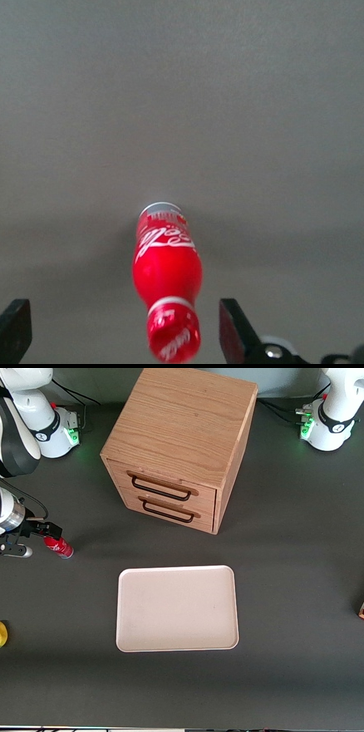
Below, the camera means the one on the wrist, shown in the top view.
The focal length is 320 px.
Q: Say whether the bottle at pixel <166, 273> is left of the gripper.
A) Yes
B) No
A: B
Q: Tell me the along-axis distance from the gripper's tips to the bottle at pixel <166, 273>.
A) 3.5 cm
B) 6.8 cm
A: A
